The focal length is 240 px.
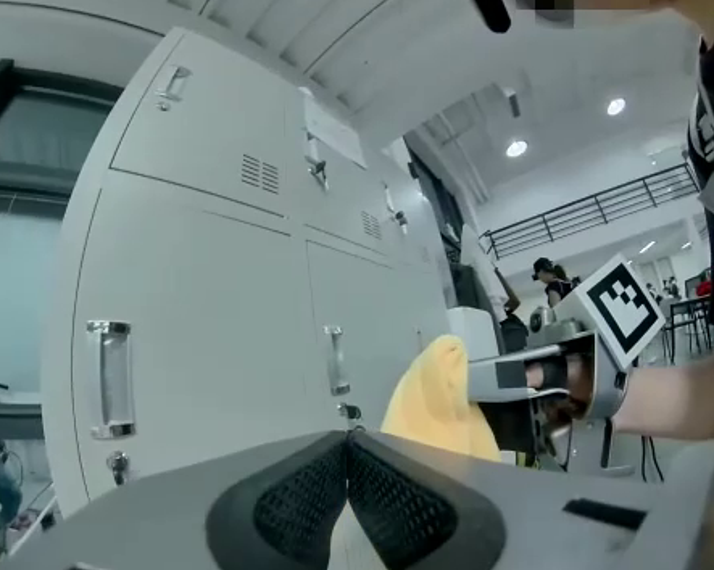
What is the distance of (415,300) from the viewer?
63.8cm

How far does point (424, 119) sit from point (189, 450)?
201.5 cm

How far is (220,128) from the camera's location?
32.8cm

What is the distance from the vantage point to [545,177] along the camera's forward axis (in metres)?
5.035

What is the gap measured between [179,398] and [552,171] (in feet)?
24.511

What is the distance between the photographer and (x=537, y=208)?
5.215 m

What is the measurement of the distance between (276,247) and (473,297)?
4.550 ft

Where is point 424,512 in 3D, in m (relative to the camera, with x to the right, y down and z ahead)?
(0.021, 0.067, 0.054)

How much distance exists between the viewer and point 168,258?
226 millimetres

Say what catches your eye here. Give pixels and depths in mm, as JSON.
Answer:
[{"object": "cloth", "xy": [435, 392], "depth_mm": 156}]

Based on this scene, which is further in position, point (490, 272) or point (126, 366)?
point (490, 272)

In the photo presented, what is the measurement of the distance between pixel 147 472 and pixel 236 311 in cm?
19.7

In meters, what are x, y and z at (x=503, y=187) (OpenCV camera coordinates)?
(3.793, -2.593, 5.723)

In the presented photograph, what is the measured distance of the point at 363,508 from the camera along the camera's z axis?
0.258 ft

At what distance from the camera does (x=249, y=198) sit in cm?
33.4

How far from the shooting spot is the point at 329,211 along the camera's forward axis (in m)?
0.472

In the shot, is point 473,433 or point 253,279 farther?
point 253,279
